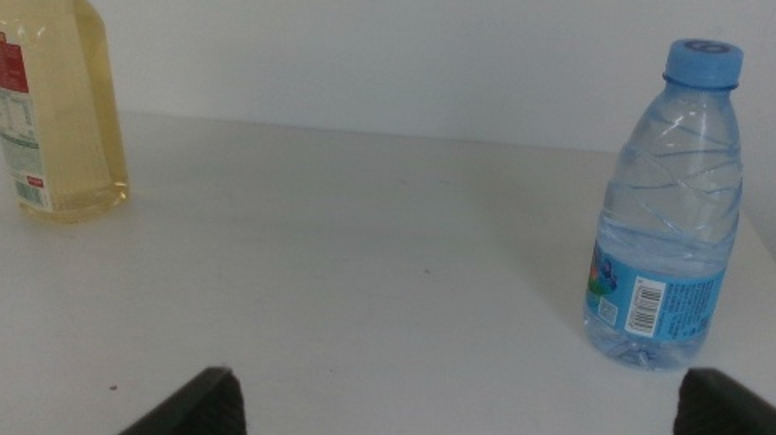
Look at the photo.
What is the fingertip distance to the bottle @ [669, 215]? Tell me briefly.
approx 0.254 m
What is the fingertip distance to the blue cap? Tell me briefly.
approx 0.249 m
